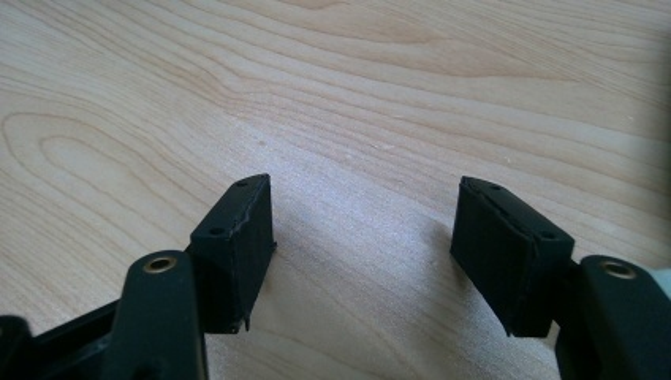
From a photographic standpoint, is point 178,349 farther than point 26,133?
No

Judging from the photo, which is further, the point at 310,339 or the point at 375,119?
the point at 375,119

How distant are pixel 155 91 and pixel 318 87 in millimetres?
66

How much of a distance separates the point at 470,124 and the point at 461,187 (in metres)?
0.053

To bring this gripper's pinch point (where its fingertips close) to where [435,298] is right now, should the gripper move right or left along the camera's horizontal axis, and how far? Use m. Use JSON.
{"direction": "right", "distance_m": 0.020}

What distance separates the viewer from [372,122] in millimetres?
131

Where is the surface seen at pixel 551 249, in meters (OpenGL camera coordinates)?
(0.040, -0.011, -0.063)

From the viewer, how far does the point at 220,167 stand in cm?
12.1

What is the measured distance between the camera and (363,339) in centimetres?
9.4

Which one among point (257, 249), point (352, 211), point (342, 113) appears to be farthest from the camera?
point (342, 113)

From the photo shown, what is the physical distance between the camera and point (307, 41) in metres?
0.154

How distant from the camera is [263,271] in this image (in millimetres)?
88

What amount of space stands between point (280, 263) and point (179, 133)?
0.065 meters

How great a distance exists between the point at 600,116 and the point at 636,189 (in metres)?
0.033

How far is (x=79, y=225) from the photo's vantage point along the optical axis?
11.0cm

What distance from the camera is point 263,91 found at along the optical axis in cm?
13.9

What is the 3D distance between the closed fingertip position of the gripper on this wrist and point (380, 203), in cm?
0.7

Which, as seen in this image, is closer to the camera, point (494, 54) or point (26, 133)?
point (26, 133)

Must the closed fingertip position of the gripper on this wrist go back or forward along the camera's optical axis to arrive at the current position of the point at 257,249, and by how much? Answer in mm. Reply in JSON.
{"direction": "back", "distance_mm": 32}

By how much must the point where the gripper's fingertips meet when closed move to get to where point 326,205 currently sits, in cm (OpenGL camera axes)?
(-1.2, 0.1, -0.2)

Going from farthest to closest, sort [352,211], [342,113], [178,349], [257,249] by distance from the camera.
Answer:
1. [342,113]
2. [352,211]
3. [257,249]
4. [178,349]

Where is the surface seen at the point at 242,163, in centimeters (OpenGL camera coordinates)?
(-3.3, 0.9, -12.2)

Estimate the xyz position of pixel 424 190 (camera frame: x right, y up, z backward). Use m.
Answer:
(0.031, 0.000, -0.117)

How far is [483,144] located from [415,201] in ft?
0.120

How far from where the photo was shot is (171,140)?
127 mm

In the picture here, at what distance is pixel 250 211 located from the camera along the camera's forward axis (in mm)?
76

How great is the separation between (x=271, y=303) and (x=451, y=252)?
56 millimetres
